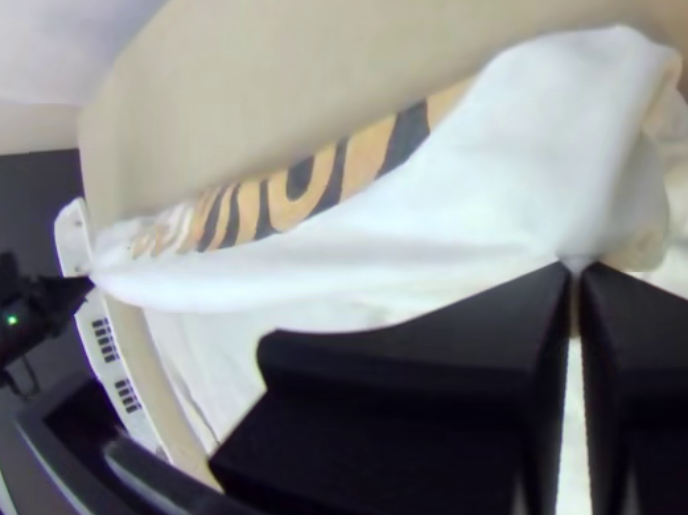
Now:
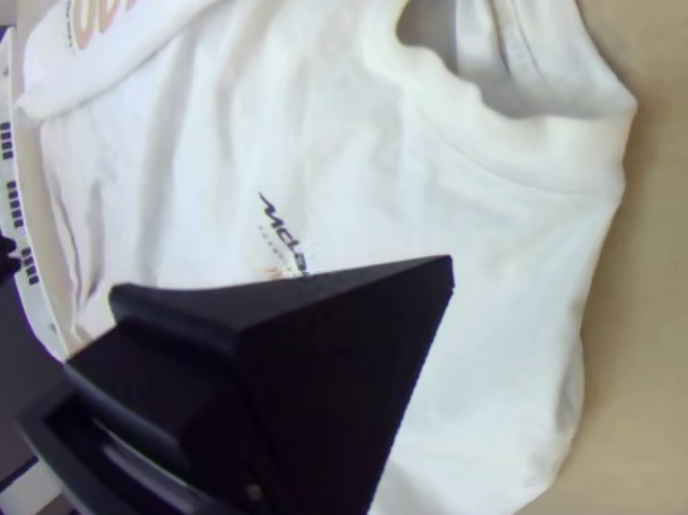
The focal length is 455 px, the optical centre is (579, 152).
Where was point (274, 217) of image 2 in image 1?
hidden
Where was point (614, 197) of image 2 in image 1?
out of view
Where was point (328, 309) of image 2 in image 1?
on the gripper
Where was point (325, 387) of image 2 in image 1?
on the gripper
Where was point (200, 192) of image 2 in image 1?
hidden
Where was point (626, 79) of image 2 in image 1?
out of view
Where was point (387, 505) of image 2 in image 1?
out of view
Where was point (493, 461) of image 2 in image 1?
out of view
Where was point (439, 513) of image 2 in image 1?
out of view
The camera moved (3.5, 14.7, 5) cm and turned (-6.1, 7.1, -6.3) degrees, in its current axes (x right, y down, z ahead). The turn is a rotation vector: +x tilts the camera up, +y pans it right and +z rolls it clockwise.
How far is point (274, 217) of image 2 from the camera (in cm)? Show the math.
In image 1: hidden, so can't triangulate
Depth ≈ 20.0 cm
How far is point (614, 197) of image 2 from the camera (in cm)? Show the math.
In image 1: out of view, so can't triangulate
Depth ≈ 17.5 cm
